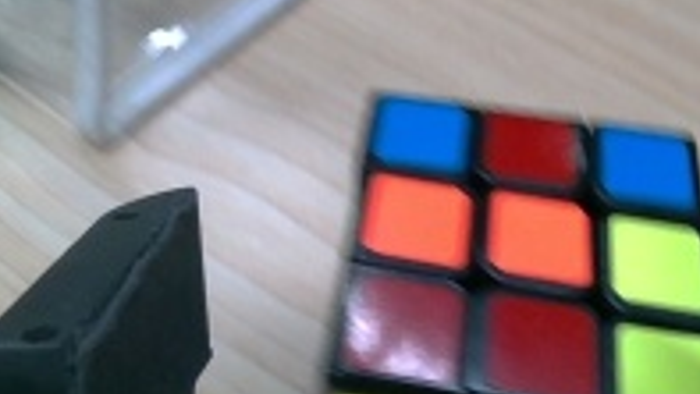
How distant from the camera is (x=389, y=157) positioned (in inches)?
4.94

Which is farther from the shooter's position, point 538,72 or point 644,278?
point 538,72

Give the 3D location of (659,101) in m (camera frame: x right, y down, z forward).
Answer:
(0.090, -0.028, 0.218)

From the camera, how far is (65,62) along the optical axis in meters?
0.214

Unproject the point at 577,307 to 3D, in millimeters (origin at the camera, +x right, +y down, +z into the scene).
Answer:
(33, 16, 110)

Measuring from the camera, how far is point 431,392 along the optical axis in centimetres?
10.1

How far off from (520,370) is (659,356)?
0.020 m

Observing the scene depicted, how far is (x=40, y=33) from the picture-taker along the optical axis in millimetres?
221

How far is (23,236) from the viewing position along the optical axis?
17.9cm

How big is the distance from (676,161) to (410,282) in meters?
0.052

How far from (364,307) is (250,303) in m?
0.069

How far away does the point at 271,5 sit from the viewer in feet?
0.763

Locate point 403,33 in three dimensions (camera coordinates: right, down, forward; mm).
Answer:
(16, -49, 229)

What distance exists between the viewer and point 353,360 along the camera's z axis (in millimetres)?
103

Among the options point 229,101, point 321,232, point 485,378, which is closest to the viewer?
point 485,378

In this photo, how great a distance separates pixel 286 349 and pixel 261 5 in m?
0.112

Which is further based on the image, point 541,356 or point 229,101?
point 229,101

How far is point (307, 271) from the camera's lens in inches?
6.99

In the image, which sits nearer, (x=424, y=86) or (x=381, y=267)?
(x=381, y=267)

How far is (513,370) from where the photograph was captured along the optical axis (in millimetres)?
103

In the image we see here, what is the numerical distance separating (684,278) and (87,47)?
0.495 ft

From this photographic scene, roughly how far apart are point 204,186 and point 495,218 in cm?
9.3

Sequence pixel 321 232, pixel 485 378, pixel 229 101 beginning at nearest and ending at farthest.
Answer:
pixel 485 378, pixel 321 232, pixel 229 101
